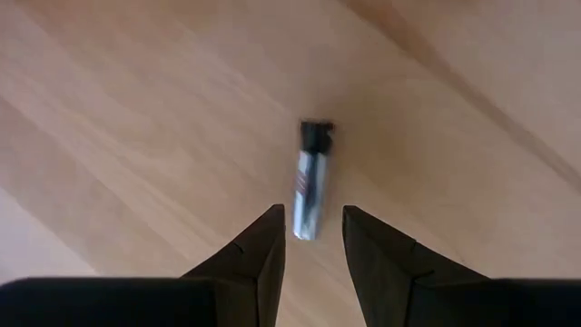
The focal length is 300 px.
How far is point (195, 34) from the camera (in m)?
0.134
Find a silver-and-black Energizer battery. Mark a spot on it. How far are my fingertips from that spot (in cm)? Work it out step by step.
Where the fingertips would meet: pixel (320, 217), depth ≈ 11.0 cm
Silver-and-black Energizer battery: pixel (315, 130), depth ≈ 12.3 cm
Ahead = object depth - fingertip depth = 12.3 - 11.0 = 1.3 cm
Right of the fingertips ≈ -0.1 cm
Down from the fingertips ≈ -3.4 cm
Straight-line distance = sqrt(ahead^2 + right^2 + down^2) = sqrt(1.3^2 + (-0.1)^2 + (-3.4)^2) = 3.6 cm
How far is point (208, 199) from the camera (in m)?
0.147
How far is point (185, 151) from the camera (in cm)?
14.5
